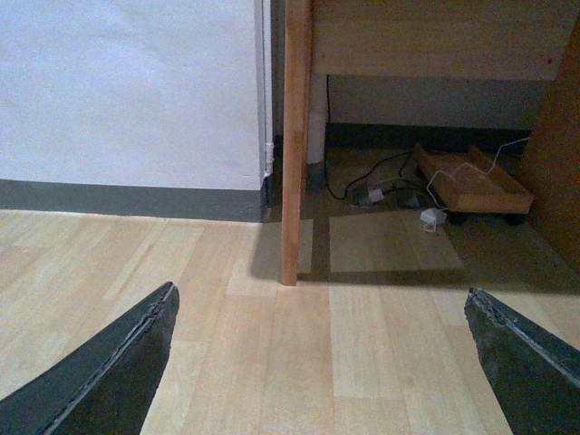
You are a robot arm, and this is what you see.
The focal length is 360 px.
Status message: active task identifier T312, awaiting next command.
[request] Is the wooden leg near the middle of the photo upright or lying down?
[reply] The wooden leg is upright.
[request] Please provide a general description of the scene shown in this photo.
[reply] The photo shows an indoor area with a pale wood-look floor and a white wall with a dark grey strip along its base. A wooden piece of furniture with a vertical leg stands on the right, and cables and a low wooden item lie on the floor beneath it. Two dark gripper fingers are visible at the lower corners.
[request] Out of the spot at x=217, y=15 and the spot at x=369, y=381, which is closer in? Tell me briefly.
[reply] The closer one is the spot at x=369, y=381.
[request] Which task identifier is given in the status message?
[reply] The task identifier given is T312.
